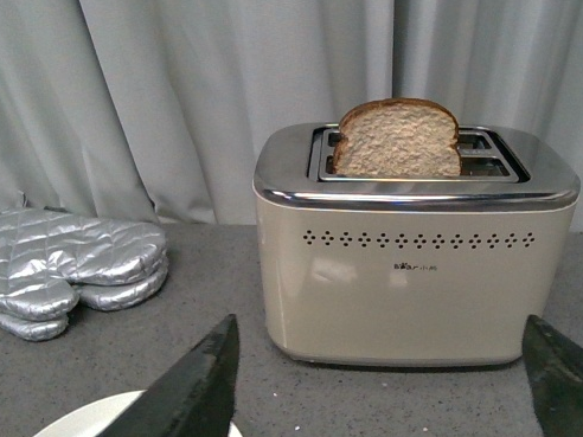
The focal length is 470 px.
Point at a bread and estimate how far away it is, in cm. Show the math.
Location: (392, 137)
Edges: (341, 137), (457, 137)
Size in pixels = 457 - 341 = 116 px
True size: about 8.9 cm
Distance from the camera = focal length * true size / size in pixels = 470 * 8.9 / 116 = 36.1 cm
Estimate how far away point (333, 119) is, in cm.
57.8
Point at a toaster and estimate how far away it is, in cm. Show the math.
Location: (389, 271)
Edges: (258, 243), (562, 249)
Size in pixels = sqrt((562 - 258)^2 + (249 - 243)^2) = 304 px
True size: about 23.3 cm
Distance from the camera = focal length * true size / size in pixels = 470 * 23.3 / 304 = 36.0 cm
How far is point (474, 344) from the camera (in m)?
0.397
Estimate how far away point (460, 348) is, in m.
0.399
